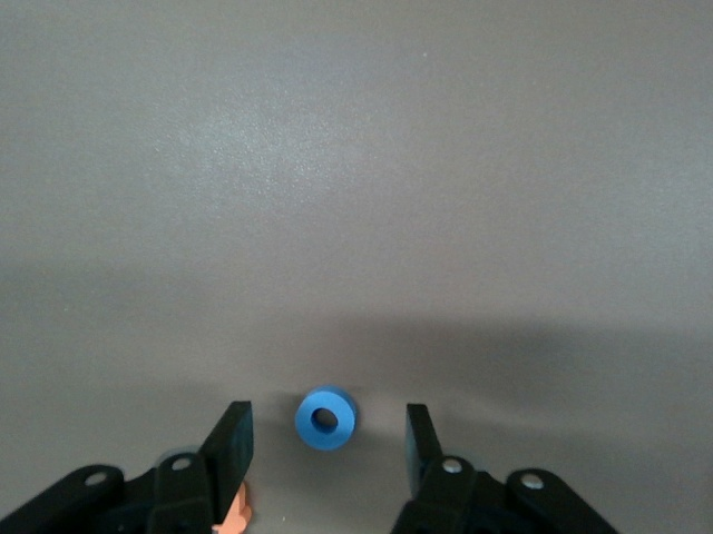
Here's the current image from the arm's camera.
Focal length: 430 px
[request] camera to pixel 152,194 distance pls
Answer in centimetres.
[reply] about 19.0 centimetres
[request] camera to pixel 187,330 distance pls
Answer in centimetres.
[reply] about 19.1 centimetres
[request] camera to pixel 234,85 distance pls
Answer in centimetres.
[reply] about 18.5 centimetres
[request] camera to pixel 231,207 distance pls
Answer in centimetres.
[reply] about 18.7 centimetres
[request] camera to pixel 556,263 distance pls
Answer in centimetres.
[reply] about 17.8 centimetres
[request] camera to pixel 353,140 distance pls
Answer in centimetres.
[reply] about 18.3 centimetres
